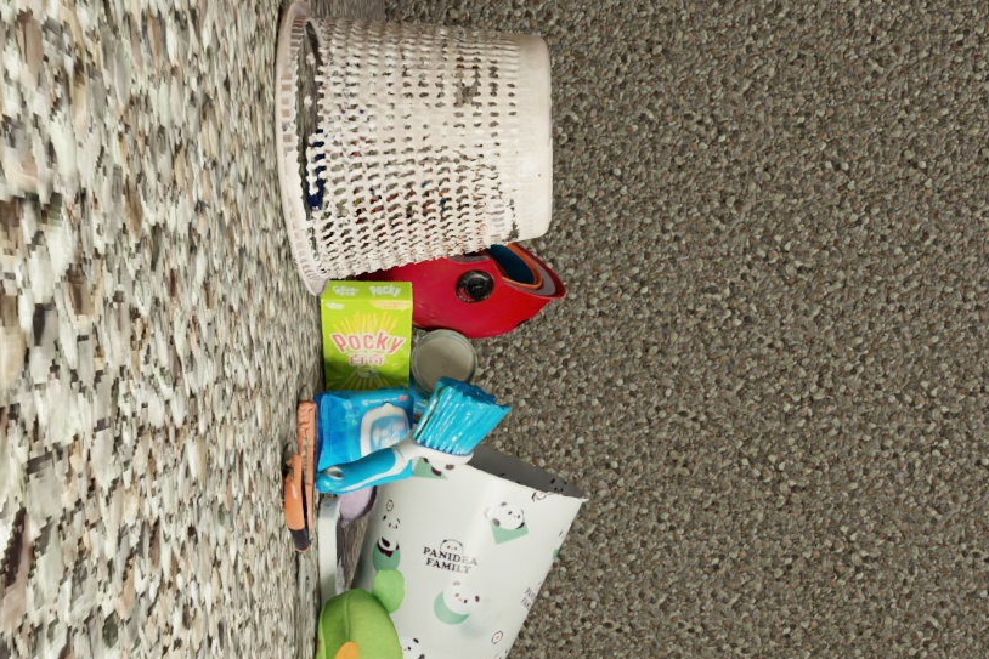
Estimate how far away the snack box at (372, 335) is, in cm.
108.2
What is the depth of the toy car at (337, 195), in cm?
110.3
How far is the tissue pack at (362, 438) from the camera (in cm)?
105.1
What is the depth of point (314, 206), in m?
1.009
